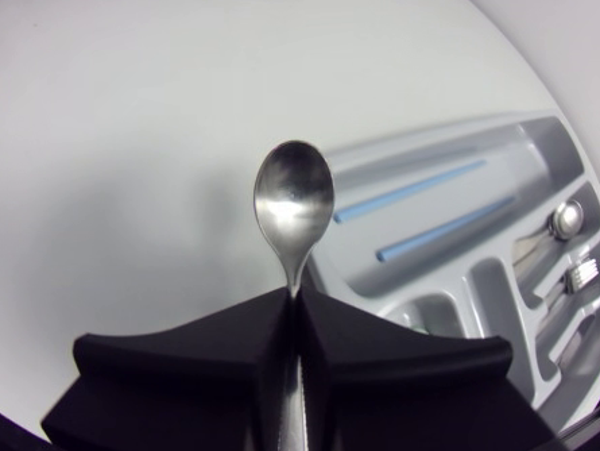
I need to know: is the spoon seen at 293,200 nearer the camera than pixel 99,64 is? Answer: Yes.
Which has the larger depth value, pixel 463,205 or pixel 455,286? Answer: Pixel 463,205.
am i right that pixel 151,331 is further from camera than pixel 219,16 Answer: No.
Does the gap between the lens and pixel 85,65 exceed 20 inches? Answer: No.
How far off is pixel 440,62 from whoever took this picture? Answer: About 11.7 inches.
